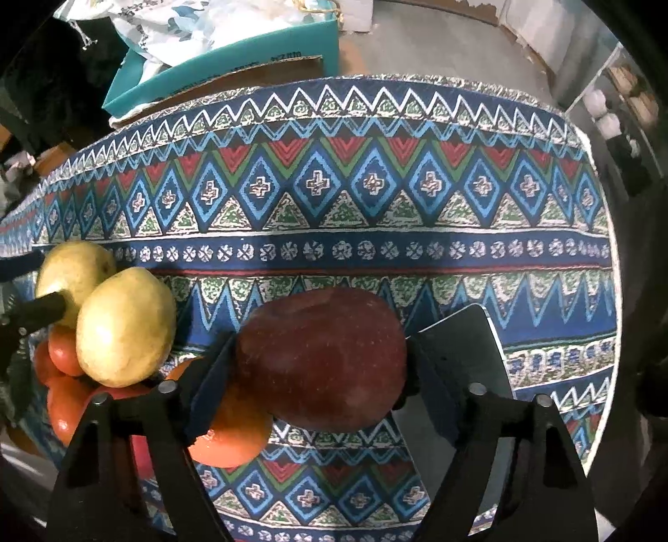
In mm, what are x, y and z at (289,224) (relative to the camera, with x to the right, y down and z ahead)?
(-20, -27, 152)

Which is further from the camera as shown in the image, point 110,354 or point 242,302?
point 242,302

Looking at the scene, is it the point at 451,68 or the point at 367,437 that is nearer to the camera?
the point at 367,437

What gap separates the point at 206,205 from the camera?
0.16 metres

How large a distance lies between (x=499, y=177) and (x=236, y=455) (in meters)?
0.22

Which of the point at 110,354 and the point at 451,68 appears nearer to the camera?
the point at 110,354

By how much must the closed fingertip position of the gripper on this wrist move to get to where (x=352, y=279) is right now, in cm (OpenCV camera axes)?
(1.6, -3.1, 1.8)

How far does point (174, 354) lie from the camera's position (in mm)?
149

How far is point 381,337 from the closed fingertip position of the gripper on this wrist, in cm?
4.6

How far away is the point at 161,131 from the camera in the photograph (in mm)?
149

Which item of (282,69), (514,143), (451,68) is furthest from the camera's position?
(451,68)

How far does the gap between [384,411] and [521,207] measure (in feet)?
0.49

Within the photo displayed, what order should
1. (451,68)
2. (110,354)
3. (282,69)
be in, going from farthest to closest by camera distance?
1. (451,68)
2. (282,69)
3. (110,354)

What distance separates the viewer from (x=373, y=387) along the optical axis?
8.2cm

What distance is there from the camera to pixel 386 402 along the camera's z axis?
0.09 meters

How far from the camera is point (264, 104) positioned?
13.9 centimetres

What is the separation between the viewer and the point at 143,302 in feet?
0.37

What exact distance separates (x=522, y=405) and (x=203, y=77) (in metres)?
0.41

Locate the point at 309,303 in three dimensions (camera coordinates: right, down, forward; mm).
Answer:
(-5, 13, 101)

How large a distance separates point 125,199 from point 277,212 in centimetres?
13.9

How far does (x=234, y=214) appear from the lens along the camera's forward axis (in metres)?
0.16

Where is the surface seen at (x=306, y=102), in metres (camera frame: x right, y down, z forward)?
(-0.010, -0.105, 0.138)

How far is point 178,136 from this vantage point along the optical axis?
0.487 ft

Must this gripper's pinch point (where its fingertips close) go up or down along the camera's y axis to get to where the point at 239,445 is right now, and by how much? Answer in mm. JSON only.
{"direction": "down", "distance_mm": 43}

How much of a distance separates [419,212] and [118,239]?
225 mm

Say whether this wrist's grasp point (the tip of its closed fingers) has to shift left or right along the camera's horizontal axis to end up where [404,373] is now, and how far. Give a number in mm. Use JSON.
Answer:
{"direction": "right", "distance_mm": 31}

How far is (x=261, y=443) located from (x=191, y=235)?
135 mm
